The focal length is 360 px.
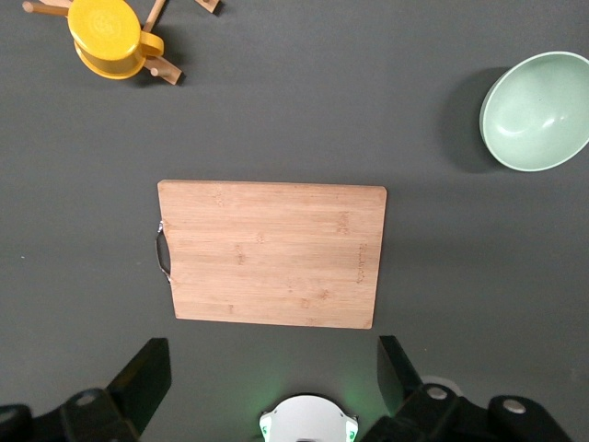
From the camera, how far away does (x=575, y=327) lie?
56.8cm

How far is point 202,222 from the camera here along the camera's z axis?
0.538 m

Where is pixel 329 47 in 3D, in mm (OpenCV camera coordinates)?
(42, -226, 452)

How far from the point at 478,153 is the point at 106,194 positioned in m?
0.547

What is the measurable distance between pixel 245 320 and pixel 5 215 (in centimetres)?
42.1

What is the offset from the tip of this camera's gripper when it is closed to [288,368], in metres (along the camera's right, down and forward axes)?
(-0.005, 0.196, 0.474)

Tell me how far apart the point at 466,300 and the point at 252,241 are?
35.1cm

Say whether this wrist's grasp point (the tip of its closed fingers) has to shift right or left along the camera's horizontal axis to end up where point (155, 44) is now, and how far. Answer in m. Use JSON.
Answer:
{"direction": "left", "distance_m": 0.152}

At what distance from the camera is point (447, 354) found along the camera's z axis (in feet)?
1.981

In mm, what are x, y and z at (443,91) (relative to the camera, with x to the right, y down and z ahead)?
(190, -173, 461)

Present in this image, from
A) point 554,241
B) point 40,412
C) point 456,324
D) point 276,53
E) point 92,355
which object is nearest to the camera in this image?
point 276,53

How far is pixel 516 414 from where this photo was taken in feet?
0.304

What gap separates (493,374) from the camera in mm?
611

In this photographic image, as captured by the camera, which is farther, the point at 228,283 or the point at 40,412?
the point at 40,412

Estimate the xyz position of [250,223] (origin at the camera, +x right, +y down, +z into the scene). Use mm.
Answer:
(-69, -2, 533)

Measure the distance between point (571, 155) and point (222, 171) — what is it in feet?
1.477

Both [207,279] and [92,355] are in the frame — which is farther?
[92,355]

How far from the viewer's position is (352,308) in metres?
0.574

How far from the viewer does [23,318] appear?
641 millimetres

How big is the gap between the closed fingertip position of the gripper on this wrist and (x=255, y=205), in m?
0.373

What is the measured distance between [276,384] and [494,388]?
1.269 ft

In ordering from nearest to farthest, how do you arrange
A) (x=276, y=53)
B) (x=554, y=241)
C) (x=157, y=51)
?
(x=157, y=51), (x=276, y=53), (x=554, y=241)

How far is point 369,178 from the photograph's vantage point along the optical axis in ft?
1.667

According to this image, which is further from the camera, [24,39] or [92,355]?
[92,355]

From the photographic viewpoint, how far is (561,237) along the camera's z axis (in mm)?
518

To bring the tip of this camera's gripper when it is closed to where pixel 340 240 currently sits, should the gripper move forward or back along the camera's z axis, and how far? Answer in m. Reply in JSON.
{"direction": "forward", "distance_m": 0.368}

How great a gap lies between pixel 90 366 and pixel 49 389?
0.117m
